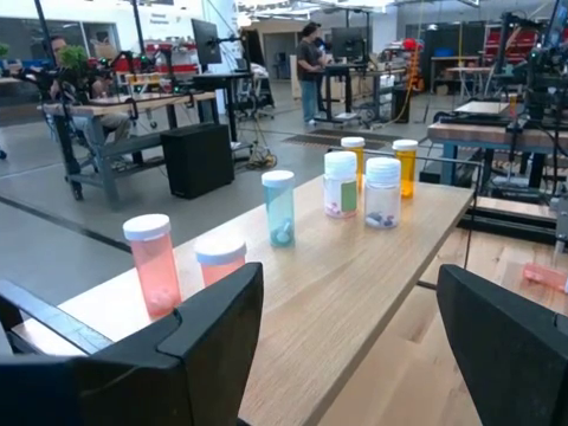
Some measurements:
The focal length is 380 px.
> how far till the fingertips are even with the translucent pink plastic bottle at (219, 249)
Options: 9.4 cm | 5.5 cm | 1.8 cm | 3.2 cm
9.4 cm
> Does the direction the gripper faces take it within 5 cm of the translucent pink plastic bottle at (219, 249)?
Options: No | Yes
No
